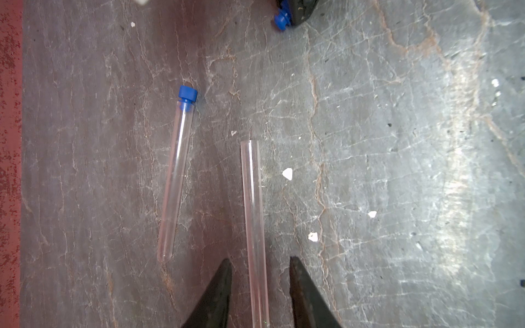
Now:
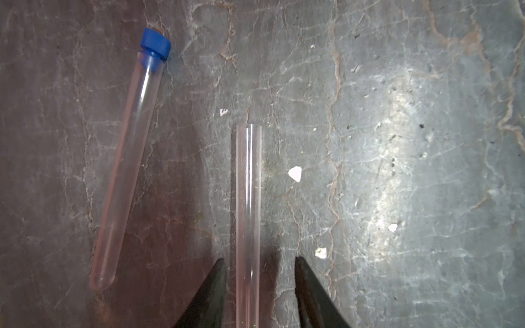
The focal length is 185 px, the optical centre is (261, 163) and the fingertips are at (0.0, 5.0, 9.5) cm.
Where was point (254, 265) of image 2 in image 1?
[260, 251]
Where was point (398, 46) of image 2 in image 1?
[362, 62]
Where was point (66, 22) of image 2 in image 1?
[138, 87]
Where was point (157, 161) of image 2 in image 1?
[194, 172]
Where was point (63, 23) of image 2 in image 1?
[137, 89]
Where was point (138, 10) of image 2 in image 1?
[177, 72]
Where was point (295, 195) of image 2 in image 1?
[289, 191]
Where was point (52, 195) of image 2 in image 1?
[135, 199]
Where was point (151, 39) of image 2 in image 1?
[184, 91]
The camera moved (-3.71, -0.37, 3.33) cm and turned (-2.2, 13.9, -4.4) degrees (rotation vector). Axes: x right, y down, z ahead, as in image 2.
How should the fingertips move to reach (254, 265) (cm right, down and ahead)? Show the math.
Same point in image 1: (260, 251)
Lens distortion: small
With the camera's turn undone = (260, 251) rotated by (2.2, -13.9, 4.4) degrees = (208, 243)
Parallax in x = 208 - 254 = -46 px
Pixels from centre = 208 - 261 = -53 px
Depth = (focal length * move right - pixels from centre * move ahead) / parallax = (185 * (-3.71) - (-53) * 3.33) / (-46) = (-686.35 - (-176.49)) / (-46) = -509.86 / (-46) = 11.1 cm
Right of the camera ≈ -0.4 cm
Down from the camera ≈ 5.8 cm
From the fingertips = (right, down, depth) - fingertips = (-0.4, 5.8, 11.1) - (0.0, 5.0, 9.5) = (-0.4, 0.8, 1.6) cm
Between the fingers? maybe
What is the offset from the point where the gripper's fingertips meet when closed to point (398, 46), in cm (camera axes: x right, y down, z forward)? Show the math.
Same point in image 1: (362, 62)
Lens distortion: small
With the camera's turn undone = (362, 62) rotated by (2.2, -13.9, 4.4) degrees = (318, 69)
Parallax in x = 318 - 398 = -80 px
Pixels from centre = 318 - 261 = 57 px
Depth = (focal length * move right - pixels from centre * move ahead) / parallax = (185 * (-3.71) - 57 * 3.33) / (-80) = (-686.35 - 189.81) / (-80) = -876.16 / (-80) = 11.0 cm
Right of the camera ≈ 8.2 cm
Down from the camera ≈ -6.6 cm
From the fingertips = (right, down, depth) - fingertips = (8.2, -6.6, 11.0) - (0.0, 5.0, 9.5) = (8.2, -11.6, 1.5) cm
Between the fingers? no
